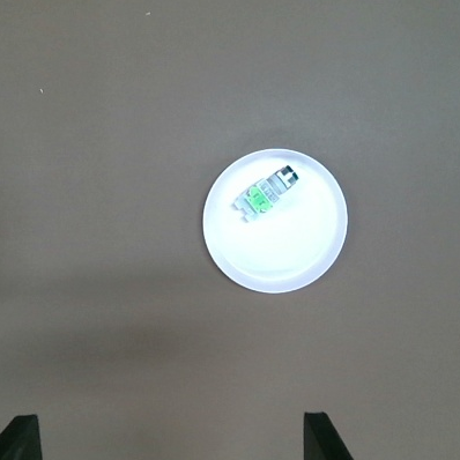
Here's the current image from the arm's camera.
Along the approach axis, how far is the pink plate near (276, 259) ahead of the jaws?
43.1 cm
Is the pink plate left or right of the gripper, and by how much?
11.4 cm right
